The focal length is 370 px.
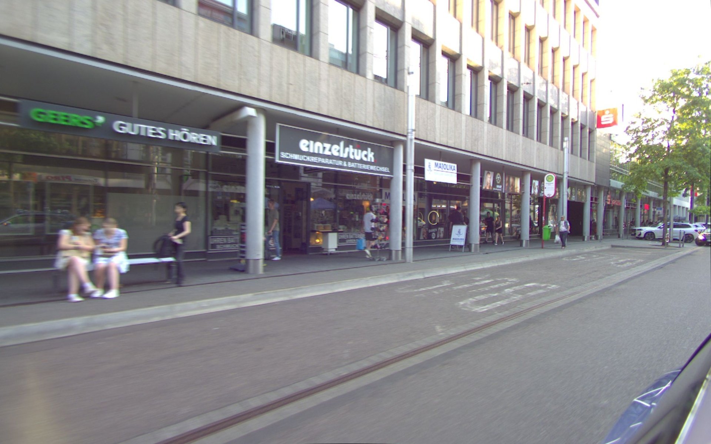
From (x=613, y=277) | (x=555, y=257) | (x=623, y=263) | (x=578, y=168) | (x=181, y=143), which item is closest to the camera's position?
(x=181, y=143)

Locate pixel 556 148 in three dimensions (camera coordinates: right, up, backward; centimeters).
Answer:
(1136, 370, -2032)

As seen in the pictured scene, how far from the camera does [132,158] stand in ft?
32.2

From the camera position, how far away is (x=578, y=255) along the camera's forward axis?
51.2ft

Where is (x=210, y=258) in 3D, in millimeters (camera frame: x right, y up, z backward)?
(-4278, -1194, -11178)

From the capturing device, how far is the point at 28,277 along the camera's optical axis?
7.69 m

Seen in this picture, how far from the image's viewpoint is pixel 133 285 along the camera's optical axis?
700 centimetres

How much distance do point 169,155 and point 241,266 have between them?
5827 mm

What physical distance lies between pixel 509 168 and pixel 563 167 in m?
4.46

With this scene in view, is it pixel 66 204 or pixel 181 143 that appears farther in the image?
pixel 66 204

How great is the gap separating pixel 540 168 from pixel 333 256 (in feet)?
42.0

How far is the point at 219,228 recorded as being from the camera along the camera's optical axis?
1169cm

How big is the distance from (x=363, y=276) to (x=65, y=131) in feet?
20.1

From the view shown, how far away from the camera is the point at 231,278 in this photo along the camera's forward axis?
8011 mm

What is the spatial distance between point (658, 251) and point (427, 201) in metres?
12.0

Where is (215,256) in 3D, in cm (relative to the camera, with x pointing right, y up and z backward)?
(-416, -113, -1129)

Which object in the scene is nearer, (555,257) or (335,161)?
(335,161)

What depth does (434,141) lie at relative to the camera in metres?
13.0

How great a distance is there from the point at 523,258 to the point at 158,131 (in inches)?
474

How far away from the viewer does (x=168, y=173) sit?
12480 mm

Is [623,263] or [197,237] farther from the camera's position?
[623,263]

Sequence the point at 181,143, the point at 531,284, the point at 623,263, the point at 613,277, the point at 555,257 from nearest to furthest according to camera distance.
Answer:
the point at 181,143, the point at 531,284, the point at 613,277, the point at 623,263, the point at 555,257

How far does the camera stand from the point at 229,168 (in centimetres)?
1407
